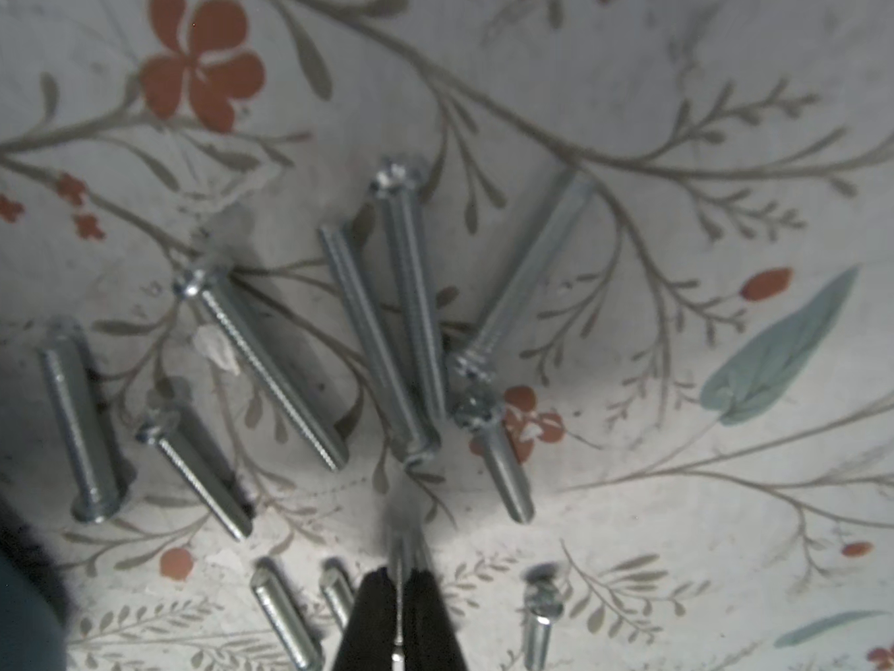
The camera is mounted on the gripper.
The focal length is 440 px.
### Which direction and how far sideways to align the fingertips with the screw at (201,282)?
3.2 cm left

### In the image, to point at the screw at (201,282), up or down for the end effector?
up

